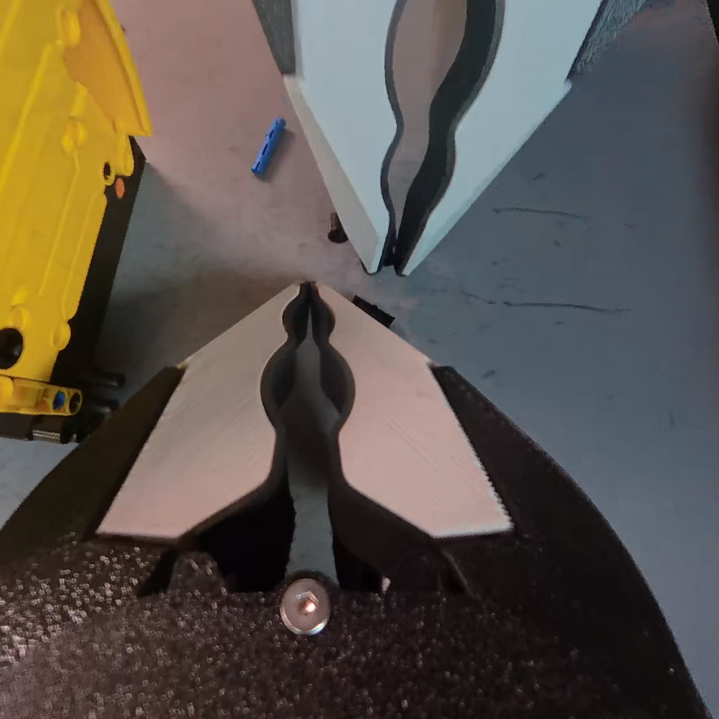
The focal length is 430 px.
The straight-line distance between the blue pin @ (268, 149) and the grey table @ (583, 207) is 122 millimetres.
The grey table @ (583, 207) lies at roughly 172 millimetres from the camera.
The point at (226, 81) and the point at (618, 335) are 178 millimetres apart.
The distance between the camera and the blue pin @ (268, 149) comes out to 154 millimetres.
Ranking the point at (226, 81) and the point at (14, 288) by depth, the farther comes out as the point at (226, 81).
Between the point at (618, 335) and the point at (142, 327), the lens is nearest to the point at (142, 327).
